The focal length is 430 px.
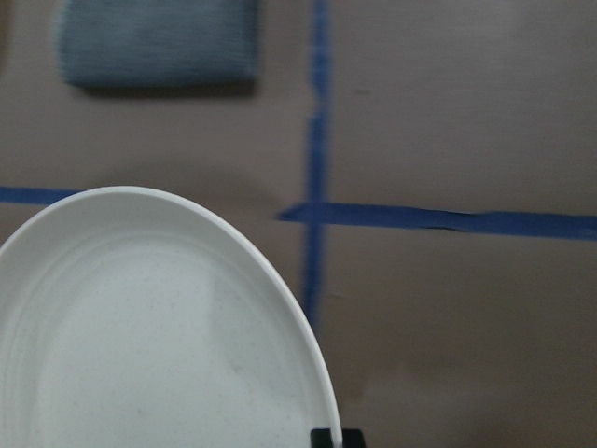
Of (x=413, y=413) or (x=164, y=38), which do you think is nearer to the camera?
(x=413, y=413)

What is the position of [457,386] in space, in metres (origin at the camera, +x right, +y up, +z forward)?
(0.071, -0.073, 0.193)

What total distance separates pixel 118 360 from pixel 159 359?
1.00 inches

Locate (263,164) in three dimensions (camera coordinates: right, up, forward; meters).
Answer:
(-0.018, 0.029, 0.217)

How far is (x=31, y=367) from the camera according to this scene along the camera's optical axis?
23.0 centimetres

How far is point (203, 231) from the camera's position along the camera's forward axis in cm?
19.6

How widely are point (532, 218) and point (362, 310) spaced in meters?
0.085

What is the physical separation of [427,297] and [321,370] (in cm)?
6.5

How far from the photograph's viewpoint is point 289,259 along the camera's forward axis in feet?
0.699

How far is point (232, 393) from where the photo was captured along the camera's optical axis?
7.58 inches

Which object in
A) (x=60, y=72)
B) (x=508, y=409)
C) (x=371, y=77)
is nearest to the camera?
(x=508, y=409)

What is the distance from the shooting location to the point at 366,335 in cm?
19.8

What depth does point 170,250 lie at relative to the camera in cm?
20.7

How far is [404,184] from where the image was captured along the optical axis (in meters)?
0.199

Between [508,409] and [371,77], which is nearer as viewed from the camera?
[508,409]

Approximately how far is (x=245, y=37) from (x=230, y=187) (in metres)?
0.077

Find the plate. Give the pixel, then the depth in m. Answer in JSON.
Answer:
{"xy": [141, 355], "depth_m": 0.211}

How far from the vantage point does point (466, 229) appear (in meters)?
0.196
